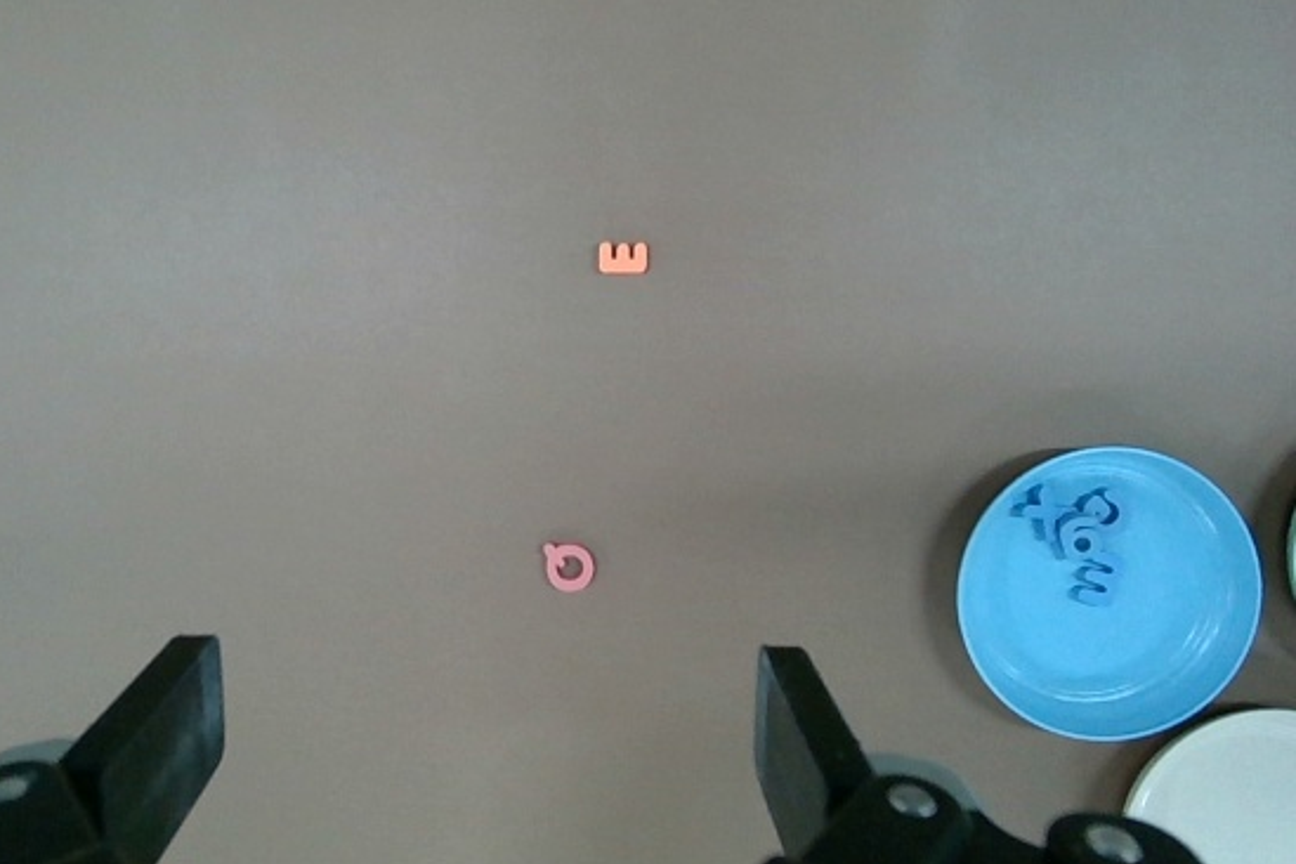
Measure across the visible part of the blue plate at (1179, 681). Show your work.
True size ≈ 19.8 cm
Edges: (1109, 447), (1109, 742)
Size in the image = 742 − 447 = 295 px
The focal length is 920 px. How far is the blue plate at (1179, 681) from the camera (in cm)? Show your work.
Depth = focal length × true size ÷ size in the image = 920 × 19.8 ÷ 295 = 61.7 cm
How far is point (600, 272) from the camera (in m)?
0.622
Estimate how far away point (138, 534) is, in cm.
64.2
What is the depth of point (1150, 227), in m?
0.610
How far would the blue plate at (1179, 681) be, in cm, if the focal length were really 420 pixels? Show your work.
Depth = focal length × true size ÷ size in the image = 420 × 19.8 ÷ 295 = 28.2 cm
